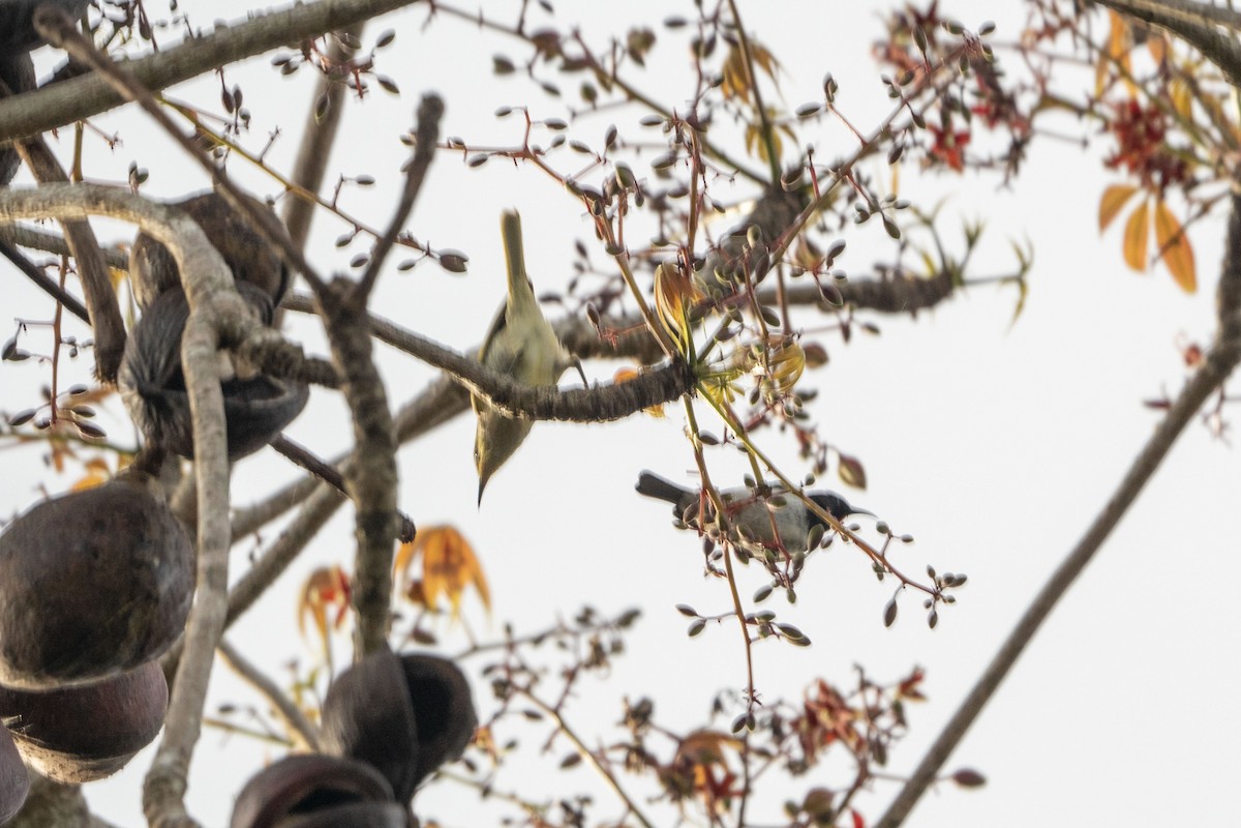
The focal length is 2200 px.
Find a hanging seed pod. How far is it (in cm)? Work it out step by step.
Pixel: (172, 397)
Edge pixels: (126, 350), (283, 427)
Span in pixels = sqrt((283 - 126)**2 + (427 - 350)**2) = 175 px
Real span ~ 6.8 cm
Depth = focal length * real span / span in pixels = 2200 * 6.8 / 175 = 85.5 cm
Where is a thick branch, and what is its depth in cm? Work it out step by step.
Pixel: (85, 267)
Edge pixels: (5, 98), (114, 384)
Span in pixels = sqrt((114 - 5)**2 + (384 - 98)**2) = 306 px
Real span ~ 12.9 cm
Depth = focal length * real span / span in pixels = 2200 * 12.9 / 306 = 92.7 cm
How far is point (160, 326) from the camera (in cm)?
87.2
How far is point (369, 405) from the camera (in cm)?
72.4
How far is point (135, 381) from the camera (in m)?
0.857
